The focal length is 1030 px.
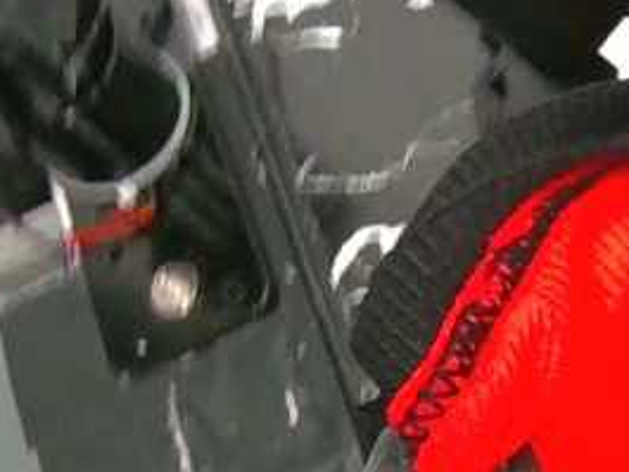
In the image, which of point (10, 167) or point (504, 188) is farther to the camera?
point (10, 167)

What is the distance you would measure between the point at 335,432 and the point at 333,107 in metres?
0.13

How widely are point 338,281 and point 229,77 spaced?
0.352 feet

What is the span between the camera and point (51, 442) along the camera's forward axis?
0.41 metres

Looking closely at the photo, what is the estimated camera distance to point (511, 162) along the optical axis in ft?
0.44

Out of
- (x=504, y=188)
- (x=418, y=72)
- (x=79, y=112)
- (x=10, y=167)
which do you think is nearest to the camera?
(x=504, y=188)

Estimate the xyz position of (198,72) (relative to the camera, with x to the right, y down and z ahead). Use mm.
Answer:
(-46, -67, 453)

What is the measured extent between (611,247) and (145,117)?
0.997 ft

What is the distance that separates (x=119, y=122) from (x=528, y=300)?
0.986 ft

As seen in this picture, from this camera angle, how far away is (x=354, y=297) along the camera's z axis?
0.38m

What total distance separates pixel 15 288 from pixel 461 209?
13.57 inches

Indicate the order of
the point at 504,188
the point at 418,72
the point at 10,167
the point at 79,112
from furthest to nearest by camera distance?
the point at 10,167
the point at 418,72
the point at 79,112
the point at 504,188

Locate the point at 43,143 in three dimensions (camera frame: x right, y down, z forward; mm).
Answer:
(-92, -31, 391)

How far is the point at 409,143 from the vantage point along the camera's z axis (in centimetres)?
40.1

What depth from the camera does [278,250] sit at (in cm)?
40.4

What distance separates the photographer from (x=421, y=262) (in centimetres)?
13.2

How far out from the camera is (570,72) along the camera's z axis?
7.88 inches

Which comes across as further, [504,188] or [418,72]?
[418,72]

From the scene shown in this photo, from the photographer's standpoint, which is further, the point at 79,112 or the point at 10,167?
the point at 10,167

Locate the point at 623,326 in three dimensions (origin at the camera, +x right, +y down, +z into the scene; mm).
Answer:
(38, 11, 124)

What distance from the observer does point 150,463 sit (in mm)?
390

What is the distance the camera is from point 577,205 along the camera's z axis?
0.13 m

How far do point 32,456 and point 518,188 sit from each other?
323mm
